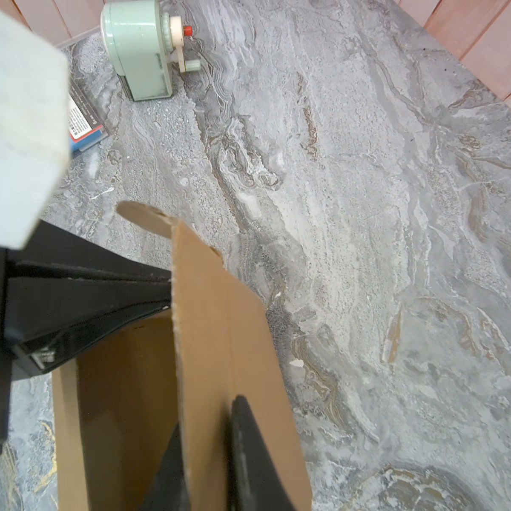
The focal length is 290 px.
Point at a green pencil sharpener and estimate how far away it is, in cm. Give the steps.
Pixel: (145, 34)
Edge pixels: (109, 57), (183, 38)
Apparent span = sqrt((183 - 109)^2 + (57 - 38)^2) = 76 px
Real span ≈ 8.2 cm
Depth = focal length * real span / apparent span = 290 * 8.2 / 76 = 31.3 cm
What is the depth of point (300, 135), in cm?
34.3
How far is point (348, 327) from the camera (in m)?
0.28
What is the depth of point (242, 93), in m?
0.36
